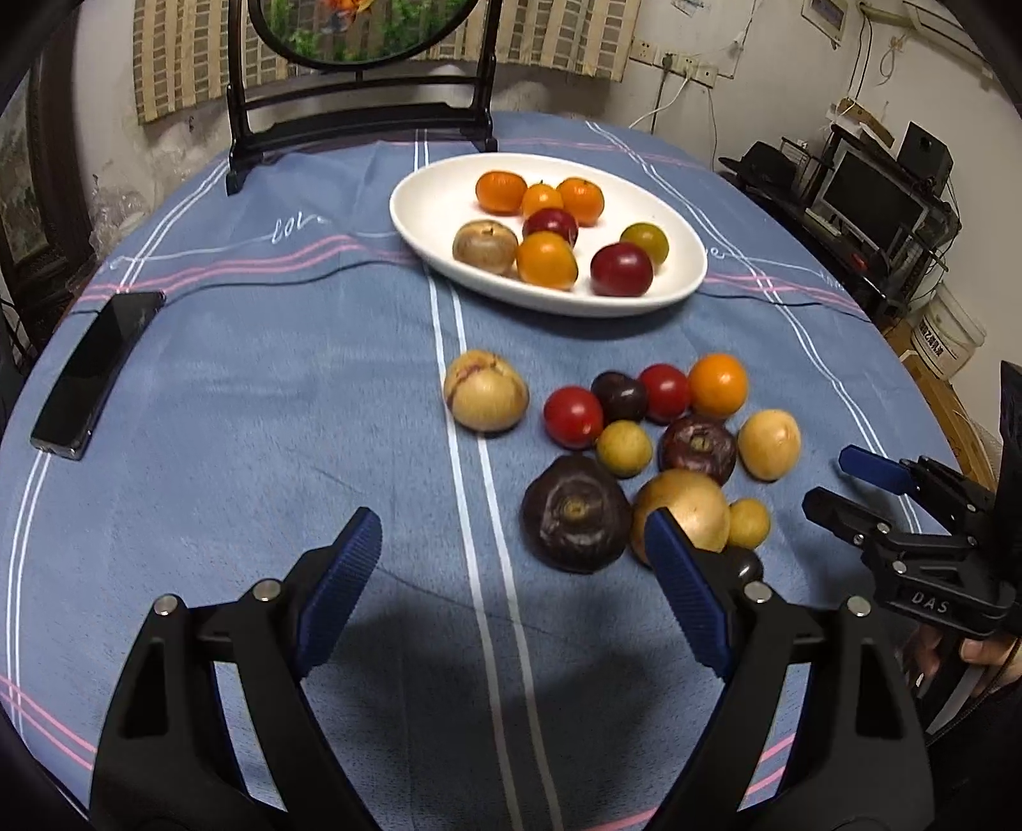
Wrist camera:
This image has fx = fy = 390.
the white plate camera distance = 29.8 cm
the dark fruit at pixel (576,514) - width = 4.4 cm
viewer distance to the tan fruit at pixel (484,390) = 16.6 cm
